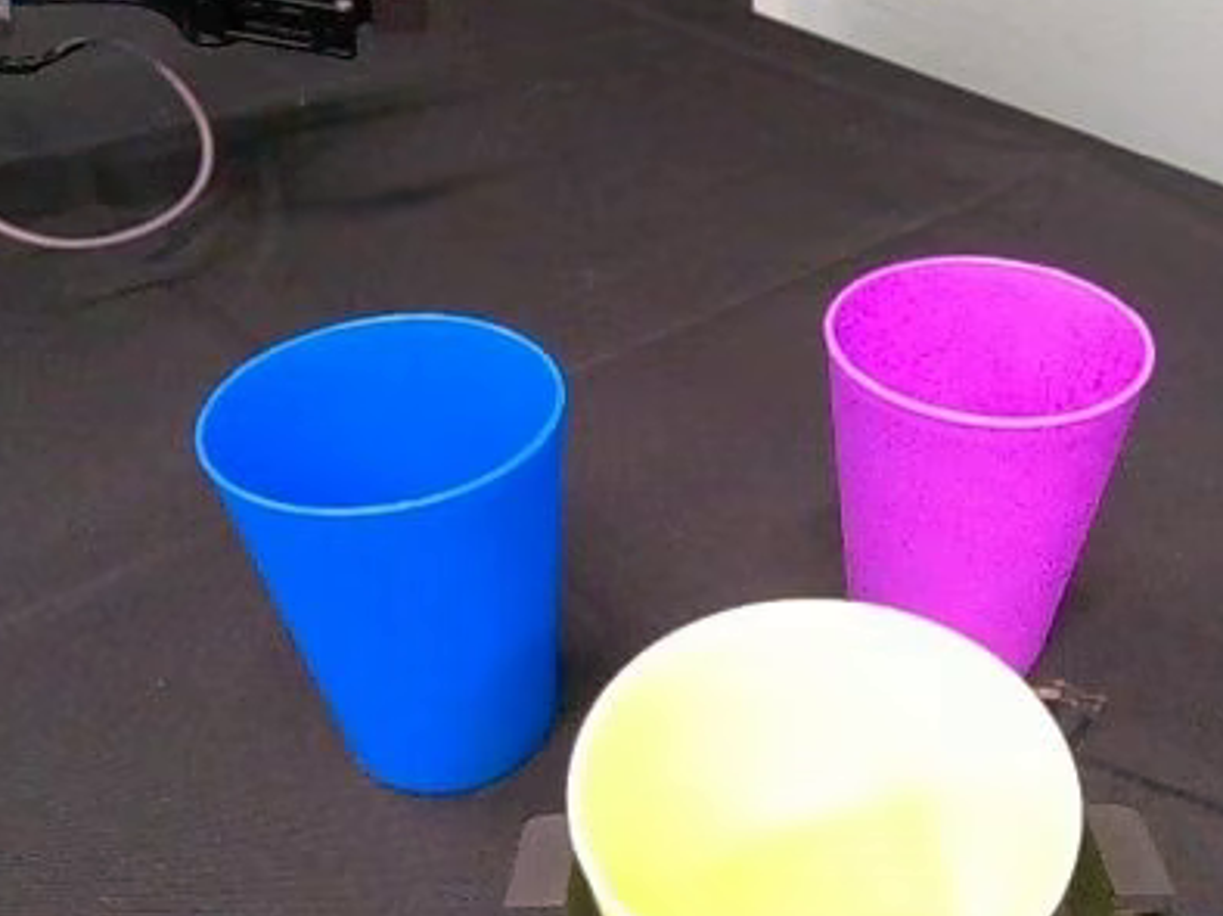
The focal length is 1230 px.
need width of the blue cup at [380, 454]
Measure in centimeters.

Around 5.5 centimeters.

